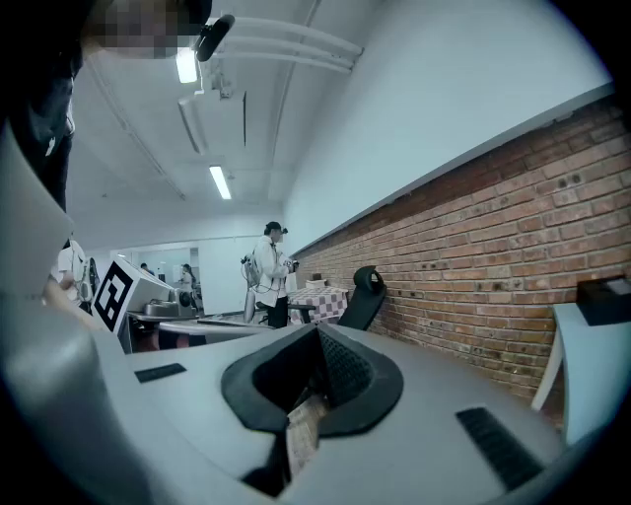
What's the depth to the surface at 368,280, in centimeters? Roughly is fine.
Roughly 85 centimeters.
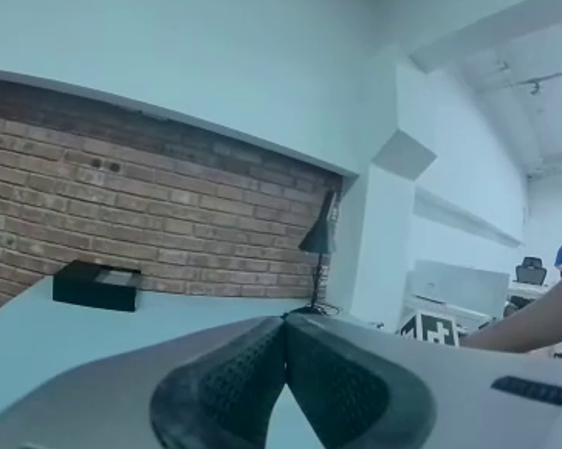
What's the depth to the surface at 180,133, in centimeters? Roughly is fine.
Roughly 85 centimeters.
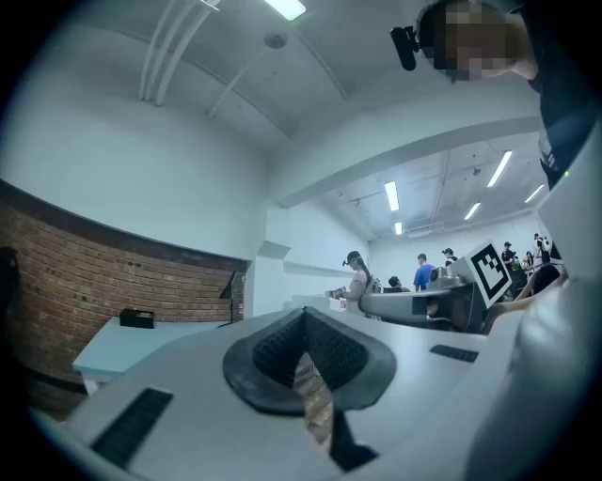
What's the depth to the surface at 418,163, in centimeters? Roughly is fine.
Roughly 212 centimeters.
